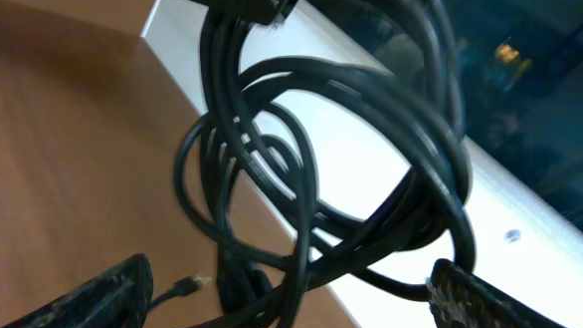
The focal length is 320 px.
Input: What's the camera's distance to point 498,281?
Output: Approximately 50.6 cm
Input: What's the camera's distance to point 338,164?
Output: Approximately 65.6 cm
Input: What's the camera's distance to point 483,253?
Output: Approximately 51.7 cm
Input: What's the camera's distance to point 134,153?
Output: Approximately 63.5 cm
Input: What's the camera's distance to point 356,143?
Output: Approximately 63.0 cm
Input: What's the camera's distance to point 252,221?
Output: Approximately 68.9 cm
